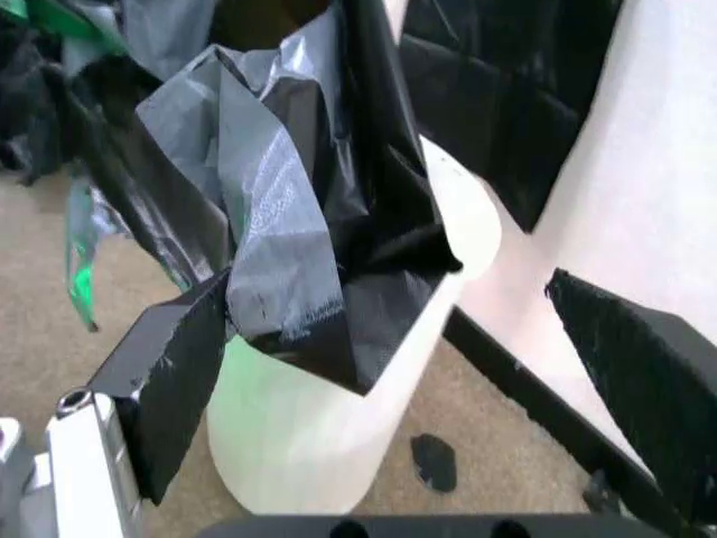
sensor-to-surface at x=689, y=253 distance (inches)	16
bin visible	True
